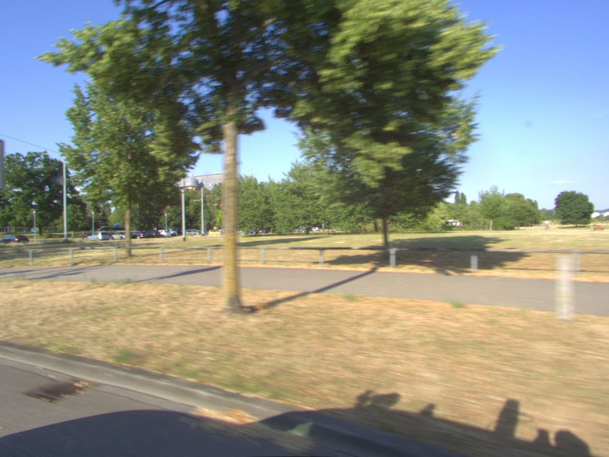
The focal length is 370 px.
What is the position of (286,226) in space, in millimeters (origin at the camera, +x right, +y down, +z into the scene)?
(-2304, -245, 46125)

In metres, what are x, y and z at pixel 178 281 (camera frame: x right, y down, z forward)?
(-3.53, 1.43, 10.33)

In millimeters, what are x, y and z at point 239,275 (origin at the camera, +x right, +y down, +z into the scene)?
(-1066, 738, 6110)

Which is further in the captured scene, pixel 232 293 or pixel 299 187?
pixel 299 187

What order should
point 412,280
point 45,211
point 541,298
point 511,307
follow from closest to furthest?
point 511,307 → point 541,298 → point 412,280 → point 45,211

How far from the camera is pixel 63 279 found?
36.6ft

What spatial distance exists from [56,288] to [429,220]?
36.8 feet

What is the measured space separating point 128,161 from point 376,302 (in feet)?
50.6

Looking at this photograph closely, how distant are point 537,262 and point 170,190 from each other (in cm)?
1524

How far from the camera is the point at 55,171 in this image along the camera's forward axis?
71786 mm

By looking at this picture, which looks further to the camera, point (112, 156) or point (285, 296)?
point (112, 156)

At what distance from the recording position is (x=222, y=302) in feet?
23.9

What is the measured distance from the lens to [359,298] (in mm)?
7414

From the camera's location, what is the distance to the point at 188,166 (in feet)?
62.9

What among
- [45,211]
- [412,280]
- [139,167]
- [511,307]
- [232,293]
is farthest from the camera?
[45,211]

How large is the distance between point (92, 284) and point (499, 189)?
73934 millimetres

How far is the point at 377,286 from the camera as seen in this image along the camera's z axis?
8982 mm

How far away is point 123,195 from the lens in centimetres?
1741

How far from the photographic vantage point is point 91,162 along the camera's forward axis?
16.9 m

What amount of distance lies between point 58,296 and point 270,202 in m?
44.7

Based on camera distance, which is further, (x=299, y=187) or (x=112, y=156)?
(x=299, y=187)

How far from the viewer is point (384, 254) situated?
13.8 m

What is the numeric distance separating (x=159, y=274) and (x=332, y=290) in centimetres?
605
